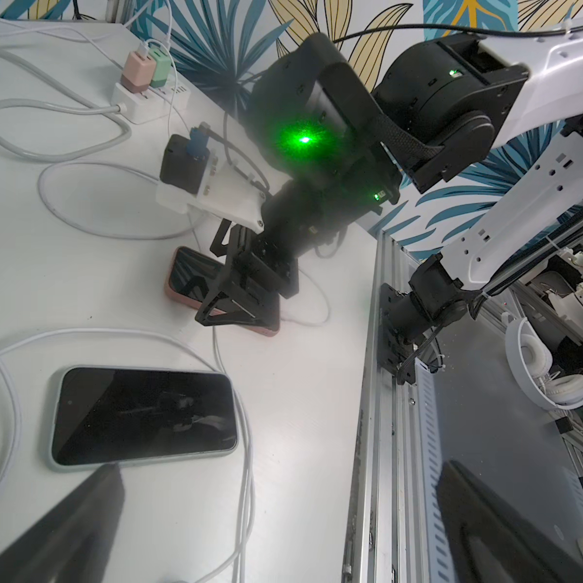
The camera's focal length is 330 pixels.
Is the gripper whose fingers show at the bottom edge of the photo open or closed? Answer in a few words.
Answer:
It is open.
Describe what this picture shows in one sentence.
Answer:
A black and white robot arm reaches over a white table with phones, charging cables and plugs on it, in front of a wall with a leafy pattern.
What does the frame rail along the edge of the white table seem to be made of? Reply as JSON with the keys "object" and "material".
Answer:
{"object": "frame rail", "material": "metal"}
Along whichever side is longest, how long is the green-cased phone @ (145, 417)? Answer in a sentence.
Answer:
I make the green-cased phone @ (145, 417) about 14.9 centimetres.
